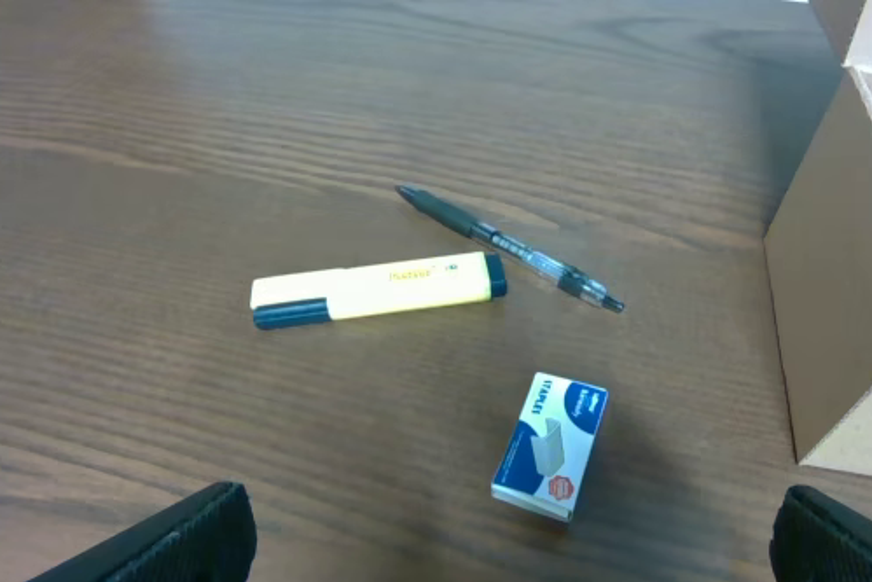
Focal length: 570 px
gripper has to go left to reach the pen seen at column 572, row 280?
no
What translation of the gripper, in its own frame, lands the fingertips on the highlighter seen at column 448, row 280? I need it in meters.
0.028 m to the left, 0.031 m down, 0.176 m forward
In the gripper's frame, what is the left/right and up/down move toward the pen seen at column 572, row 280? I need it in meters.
0.031 m to the right, 0.035 m down
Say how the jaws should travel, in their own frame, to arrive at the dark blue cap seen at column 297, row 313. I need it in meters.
0.095 m to the left, 0.040 m down, 0.160 m forward
